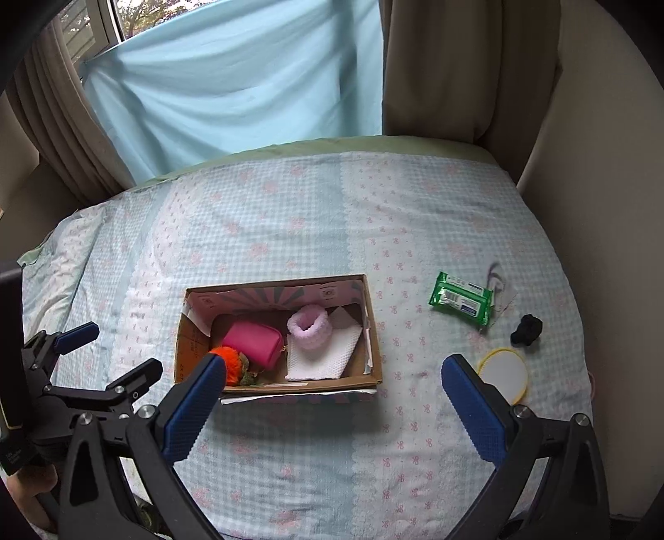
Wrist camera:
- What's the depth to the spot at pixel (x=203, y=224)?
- 610 millimeters, roughly.
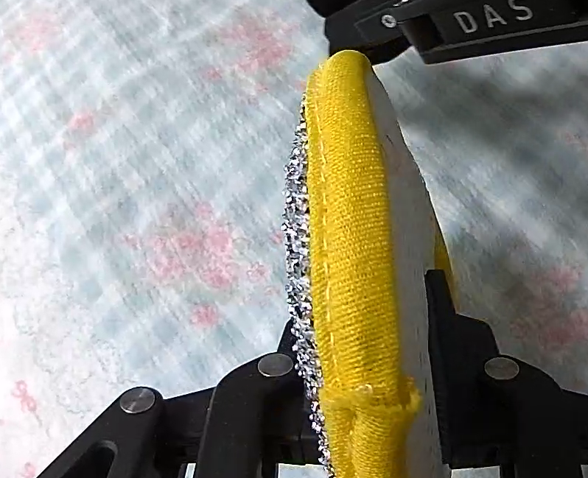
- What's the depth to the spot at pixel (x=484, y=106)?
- 170 millimeters, roughly.
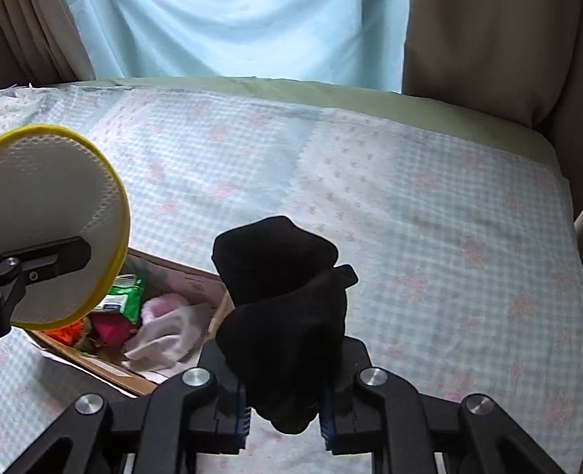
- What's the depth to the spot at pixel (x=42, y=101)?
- 929 millimeters, roughly.
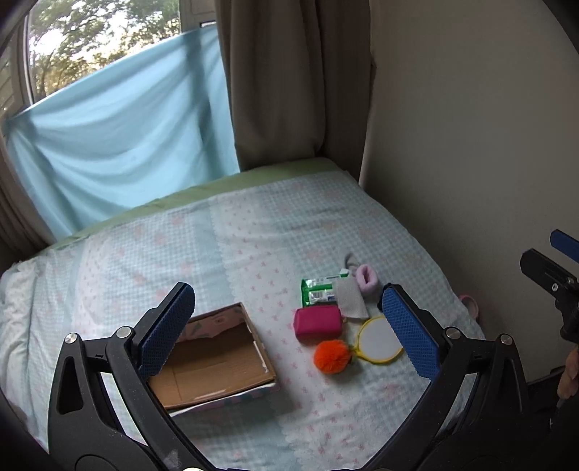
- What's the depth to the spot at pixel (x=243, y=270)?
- 573 millimeters, roughly.
